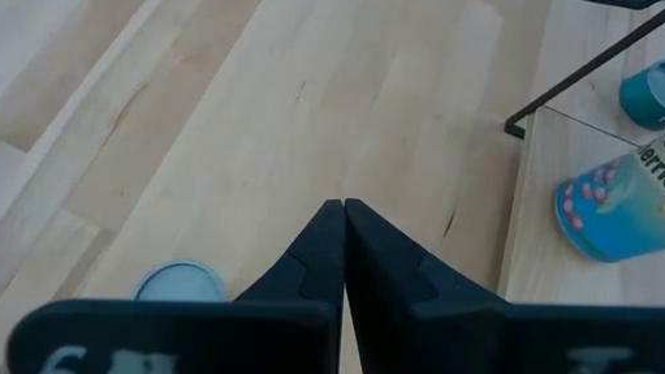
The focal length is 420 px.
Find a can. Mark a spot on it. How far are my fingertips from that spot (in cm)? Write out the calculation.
Where the fingertips would meet: pixel (339, 217), depth ≈ 11.0 cm
Can: pixel (633, 209), depth ≈ 27.3 cm
Ahead = object depth - fingertip depth = 27.3 - 11.0 = 16.3 cm
Right of the fingertips ≈ 20.8 cm
Down from the fingertips ≈ 2.4 cm
Straight-line distance = √(ahead² + right² + down²) = √(16.3² + 20.8² + 2.4²) = 26.5 cm
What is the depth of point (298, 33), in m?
0.405
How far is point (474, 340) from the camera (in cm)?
4.1
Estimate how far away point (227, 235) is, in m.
0.327
